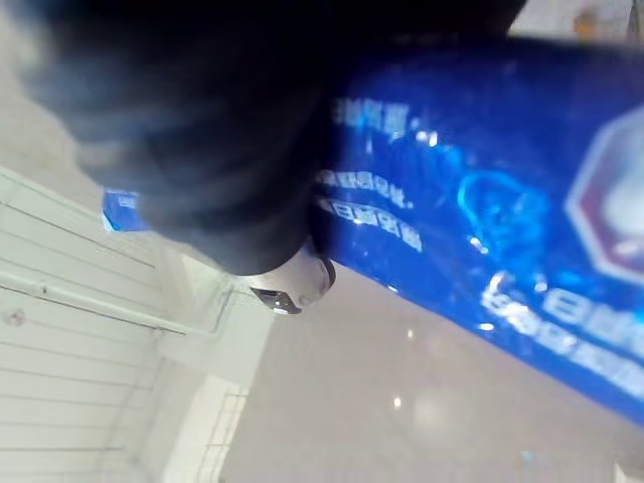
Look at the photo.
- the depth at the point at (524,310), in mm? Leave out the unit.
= 56
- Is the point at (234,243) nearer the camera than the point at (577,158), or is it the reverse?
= point at (577,158)
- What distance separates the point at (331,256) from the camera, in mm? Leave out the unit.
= 96
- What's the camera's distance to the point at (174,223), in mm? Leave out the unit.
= 66
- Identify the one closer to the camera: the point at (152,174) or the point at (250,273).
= point at (152,174)
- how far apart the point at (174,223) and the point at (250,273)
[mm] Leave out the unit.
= 28
